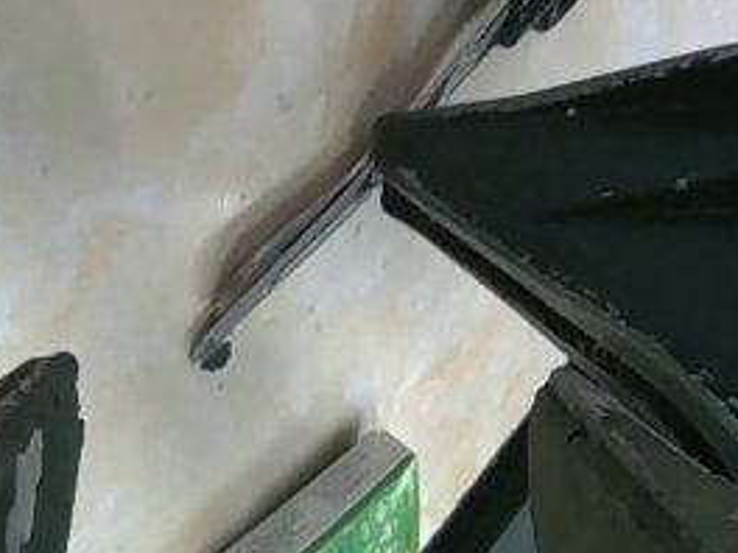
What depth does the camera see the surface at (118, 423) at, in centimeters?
Approximately 21.2 centimeters
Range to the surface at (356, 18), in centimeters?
Approximately 22.8 centimeters
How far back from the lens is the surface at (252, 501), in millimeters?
Approximately 262 millimeters
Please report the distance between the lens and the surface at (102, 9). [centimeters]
Approximately 17.2 centimeters
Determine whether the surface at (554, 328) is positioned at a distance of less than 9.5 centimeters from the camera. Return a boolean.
False
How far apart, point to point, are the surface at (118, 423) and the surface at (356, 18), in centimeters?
Approximately 8.7 centimeters
